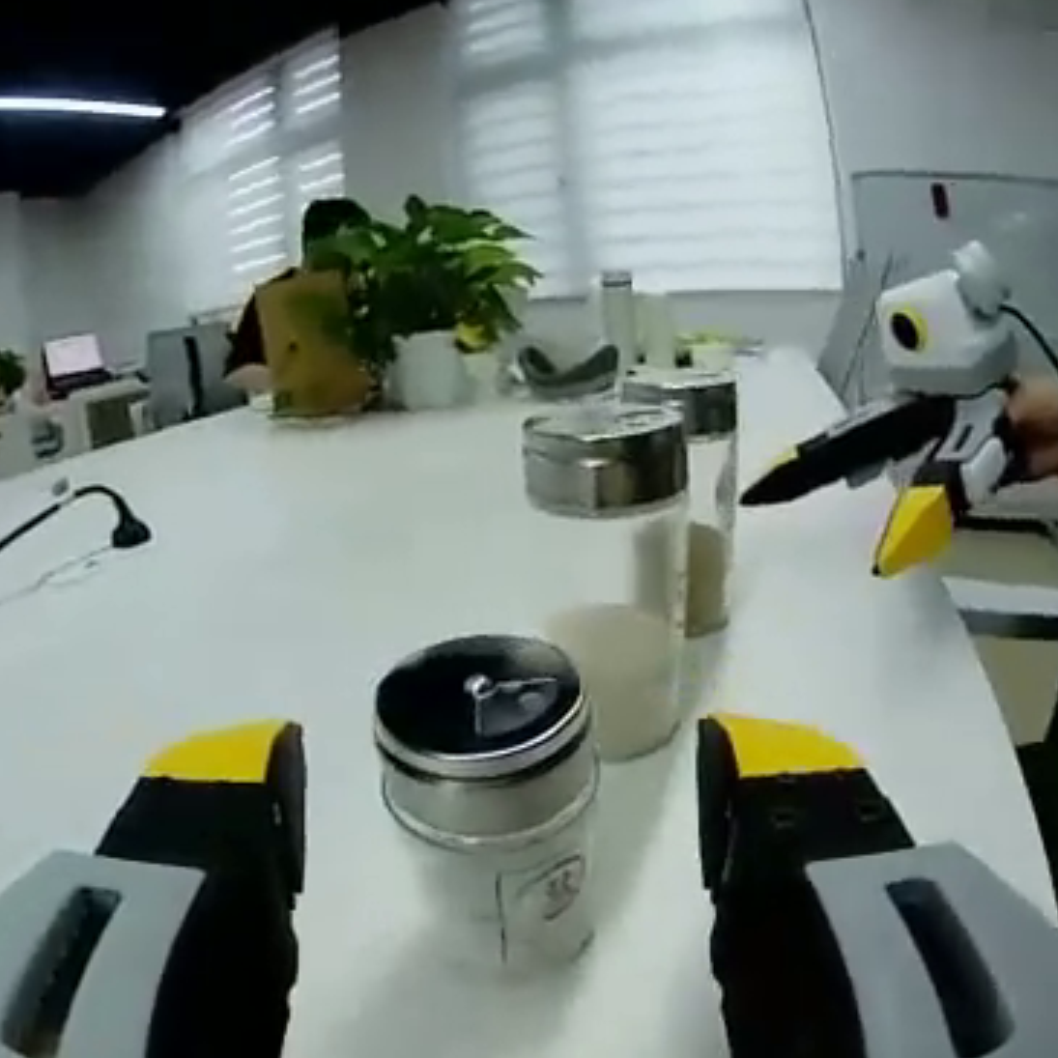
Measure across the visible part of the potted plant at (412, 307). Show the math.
Real size ~ 31.6 cm
Edge pixels: (346, 339), (518, 256)
Size in pixels = sqrt((518 - 346)**2 + (339 - 256)**2) = 191 px
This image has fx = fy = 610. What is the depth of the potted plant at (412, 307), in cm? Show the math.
Depth = focal length * real size / size in pixels = 610 * 31.6 / 191 = 100.9 cm
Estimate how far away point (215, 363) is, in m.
1.811
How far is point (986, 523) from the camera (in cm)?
193.1
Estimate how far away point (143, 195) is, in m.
3.715
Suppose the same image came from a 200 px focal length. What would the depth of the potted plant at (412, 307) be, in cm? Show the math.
Depth = focal length * real size / size in pixels = 200 * 31.6 / 191 = 33.1 cm
